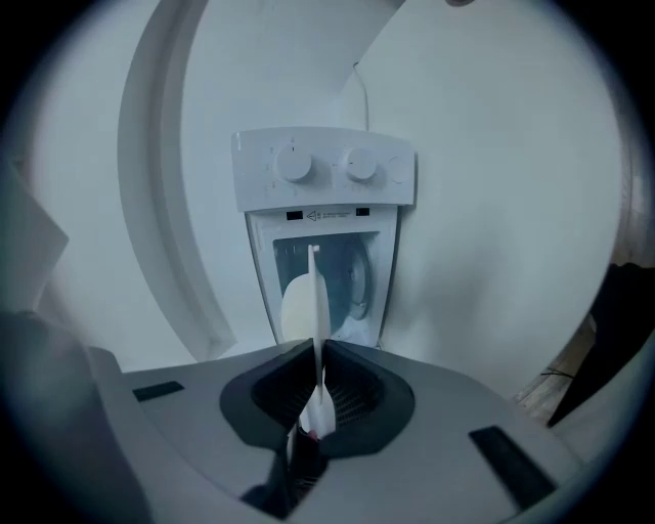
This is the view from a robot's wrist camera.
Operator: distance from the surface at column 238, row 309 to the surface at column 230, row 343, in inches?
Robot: about 9.2 inches
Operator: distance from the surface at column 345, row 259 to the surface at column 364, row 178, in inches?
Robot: about 12.1 inches
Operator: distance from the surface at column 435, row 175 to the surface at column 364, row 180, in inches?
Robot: about 4.2 inches
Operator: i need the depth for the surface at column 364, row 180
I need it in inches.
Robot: about 6.9 inches
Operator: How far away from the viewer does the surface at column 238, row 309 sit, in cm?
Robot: about 60.2 centimetres
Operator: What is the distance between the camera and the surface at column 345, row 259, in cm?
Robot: about 46.0 centimetres
